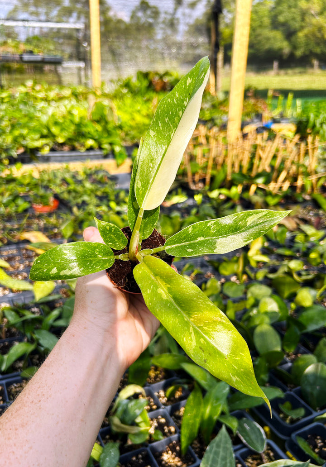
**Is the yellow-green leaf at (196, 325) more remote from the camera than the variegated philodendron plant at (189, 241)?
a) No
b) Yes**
a

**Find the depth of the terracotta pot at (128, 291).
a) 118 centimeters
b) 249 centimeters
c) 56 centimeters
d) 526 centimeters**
c

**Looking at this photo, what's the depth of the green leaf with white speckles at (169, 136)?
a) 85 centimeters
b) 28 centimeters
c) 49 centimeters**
c

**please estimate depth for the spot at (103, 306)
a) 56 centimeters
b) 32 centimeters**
a

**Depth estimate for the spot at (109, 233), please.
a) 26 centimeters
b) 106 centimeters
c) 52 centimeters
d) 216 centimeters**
c

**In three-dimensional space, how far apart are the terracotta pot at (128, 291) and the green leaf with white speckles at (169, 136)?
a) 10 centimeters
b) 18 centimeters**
b

